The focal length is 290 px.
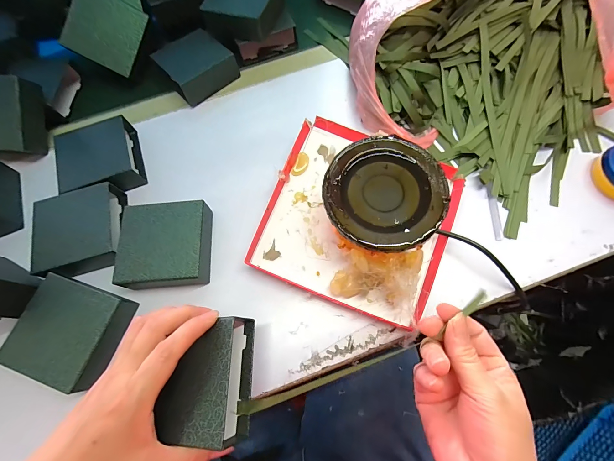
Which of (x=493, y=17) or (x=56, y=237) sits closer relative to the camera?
(x=56, y=237)

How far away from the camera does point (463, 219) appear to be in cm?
35.0

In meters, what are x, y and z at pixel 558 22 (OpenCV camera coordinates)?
(0.334, -0.277, 0.386)

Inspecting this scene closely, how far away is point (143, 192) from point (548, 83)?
55.7cm

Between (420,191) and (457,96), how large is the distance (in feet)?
0.680

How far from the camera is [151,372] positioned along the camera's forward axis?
211 mm

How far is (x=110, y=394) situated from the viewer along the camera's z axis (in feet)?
0.686

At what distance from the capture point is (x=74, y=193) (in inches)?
13.50

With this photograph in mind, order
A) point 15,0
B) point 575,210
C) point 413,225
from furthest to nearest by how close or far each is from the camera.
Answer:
point 15,0, point 575,210, point 413,225

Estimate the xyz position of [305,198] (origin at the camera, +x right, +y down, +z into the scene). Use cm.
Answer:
(-0.1, -3.9, 35.5)

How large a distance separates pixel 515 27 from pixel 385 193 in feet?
1.061

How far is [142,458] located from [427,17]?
21.39 inches

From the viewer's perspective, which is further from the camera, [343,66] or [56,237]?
[343,66]

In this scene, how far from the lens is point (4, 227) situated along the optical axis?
0.351 metres

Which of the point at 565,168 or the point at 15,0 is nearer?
the point at 565,168

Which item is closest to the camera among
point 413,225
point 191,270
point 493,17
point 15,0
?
point 413,225

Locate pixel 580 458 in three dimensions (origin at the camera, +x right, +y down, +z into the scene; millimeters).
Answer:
(544, 452, 577)

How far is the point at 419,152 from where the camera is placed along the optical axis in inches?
11.28

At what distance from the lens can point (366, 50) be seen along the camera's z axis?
369 millimetres

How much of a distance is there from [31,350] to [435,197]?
41.6 cm

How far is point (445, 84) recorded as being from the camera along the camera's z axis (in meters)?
0.397

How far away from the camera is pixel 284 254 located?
13.24 inches

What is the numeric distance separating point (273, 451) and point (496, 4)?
2.214ft
